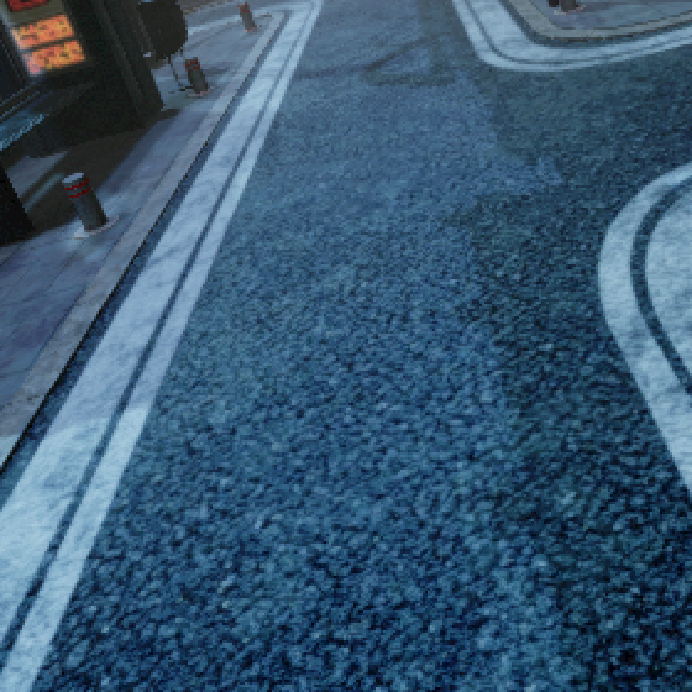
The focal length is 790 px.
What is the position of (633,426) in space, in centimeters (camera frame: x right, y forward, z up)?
(134, 366, -35)

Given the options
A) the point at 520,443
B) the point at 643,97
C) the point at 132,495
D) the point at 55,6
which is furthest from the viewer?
the point at 55,6

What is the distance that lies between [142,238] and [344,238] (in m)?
2.31

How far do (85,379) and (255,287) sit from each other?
4.23ft

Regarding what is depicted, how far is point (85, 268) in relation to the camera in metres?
7.47

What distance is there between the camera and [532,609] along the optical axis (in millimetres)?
3128

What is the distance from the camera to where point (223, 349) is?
5.46 meters

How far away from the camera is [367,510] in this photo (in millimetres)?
3831

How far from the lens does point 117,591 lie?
3969 millimetres

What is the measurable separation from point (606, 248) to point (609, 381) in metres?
1.33

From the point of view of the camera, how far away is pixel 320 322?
17.5 ft

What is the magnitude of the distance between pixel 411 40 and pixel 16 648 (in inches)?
391

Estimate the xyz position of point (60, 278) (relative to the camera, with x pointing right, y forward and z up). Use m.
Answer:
(-2.52, 7.45, 0.68)

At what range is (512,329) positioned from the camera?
4.57 metres

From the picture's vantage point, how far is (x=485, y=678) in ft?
9.81

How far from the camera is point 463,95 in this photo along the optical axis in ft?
27.9

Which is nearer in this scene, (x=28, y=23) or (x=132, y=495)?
(x=132, y=495)

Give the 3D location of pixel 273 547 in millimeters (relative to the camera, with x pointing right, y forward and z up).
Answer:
(-299, 3852, -852)

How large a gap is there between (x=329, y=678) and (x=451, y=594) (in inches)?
20.8

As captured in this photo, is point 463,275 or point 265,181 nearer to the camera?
point 463,275

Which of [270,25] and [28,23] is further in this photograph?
[270,25]

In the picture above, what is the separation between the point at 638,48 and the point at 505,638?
23.4 ft

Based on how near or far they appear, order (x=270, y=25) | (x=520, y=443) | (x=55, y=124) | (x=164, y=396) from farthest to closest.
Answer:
(x=270, y=25)
(x=55, y=124)
(x=164, y=396)
(x=520, y=443)
